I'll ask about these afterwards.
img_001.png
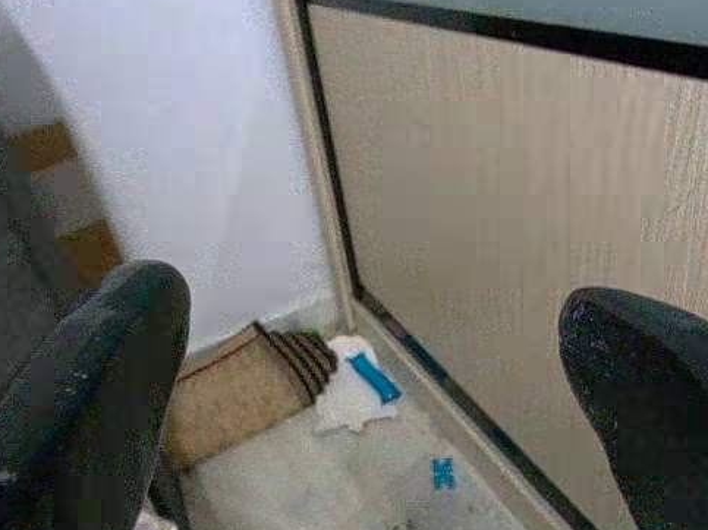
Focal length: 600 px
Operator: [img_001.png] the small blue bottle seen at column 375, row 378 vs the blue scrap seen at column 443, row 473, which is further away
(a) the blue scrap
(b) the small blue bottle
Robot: (b) the small blue bottle
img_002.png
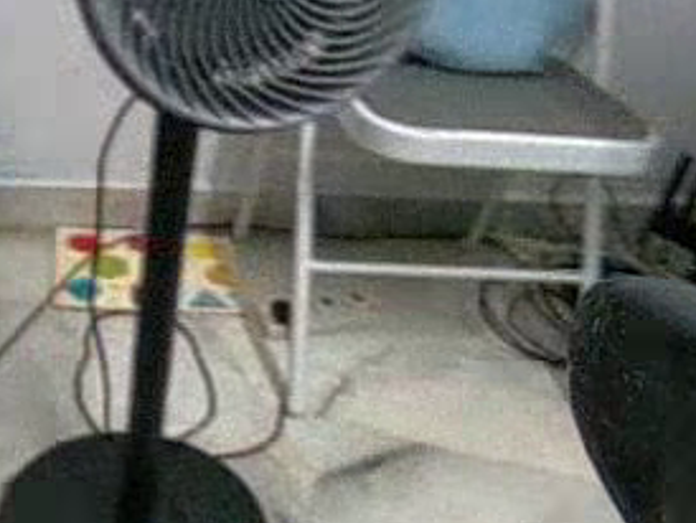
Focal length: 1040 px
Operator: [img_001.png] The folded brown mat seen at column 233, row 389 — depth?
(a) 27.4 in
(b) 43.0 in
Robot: (b) 43.0 in
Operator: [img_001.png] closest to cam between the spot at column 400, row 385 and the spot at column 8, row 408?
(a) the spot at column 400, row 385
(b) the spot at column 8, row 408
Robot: (b) the spot at column 8, row 408
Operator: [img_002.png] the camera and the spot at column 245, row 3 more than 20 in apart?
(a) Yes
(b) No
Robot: (a) Yes
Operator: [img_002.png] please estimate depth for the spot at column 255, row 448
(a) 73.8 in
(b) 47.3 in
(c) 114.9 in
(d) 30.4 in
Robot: (b) 47.3 in
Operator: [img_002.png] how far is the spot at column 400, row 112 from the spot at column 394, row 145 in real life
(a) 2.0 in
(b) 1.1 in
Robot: (a) 2.0 in
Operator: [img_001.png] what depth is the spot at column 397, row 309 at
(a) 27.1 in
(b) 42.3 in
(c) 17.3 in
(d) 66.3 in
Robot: (b) 42.3 in
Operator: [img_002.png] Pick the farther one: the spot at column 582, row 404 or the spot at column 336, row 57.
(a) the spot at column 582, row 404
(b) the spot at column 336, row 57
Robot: (b) the spot at column 336, row 57
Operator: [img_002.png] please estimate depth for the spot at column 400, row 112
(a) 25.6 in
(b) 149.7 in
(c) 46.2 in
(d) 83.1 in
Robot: (c) 46.2 in
